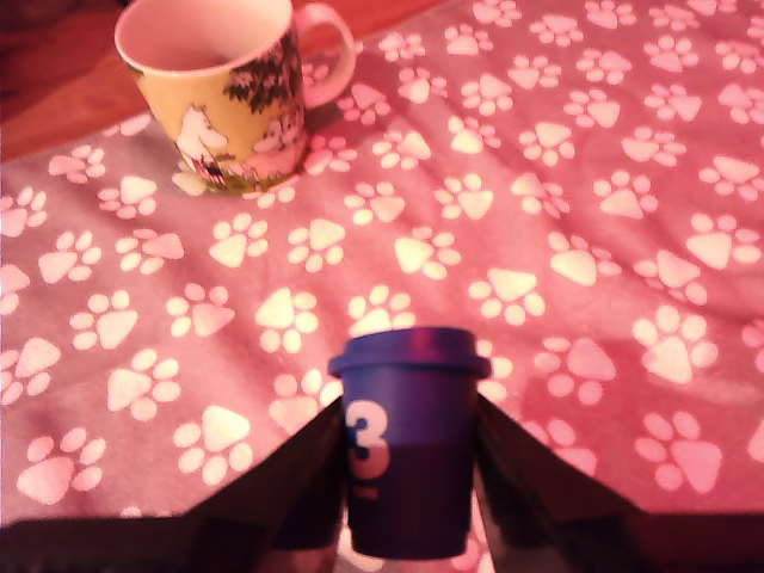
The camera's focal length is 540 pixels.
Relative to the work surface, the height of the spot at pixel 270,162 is seventeen millimetres.
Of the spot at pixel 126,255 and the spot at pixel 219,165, the spot at pixel 219,165 is higher.
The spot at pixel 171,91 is sixty-nine millimetres above the work surface.
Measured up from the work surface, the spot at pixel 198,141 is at thirty-nine millimetres.
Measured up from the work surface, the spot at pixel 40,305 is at zero millimetres.
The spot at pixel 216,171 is seventeen millimetres above the work surface.
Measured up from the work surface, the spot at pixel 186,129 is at forty-six millimetres.
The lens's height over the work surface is two hundred nineteen millimetres.
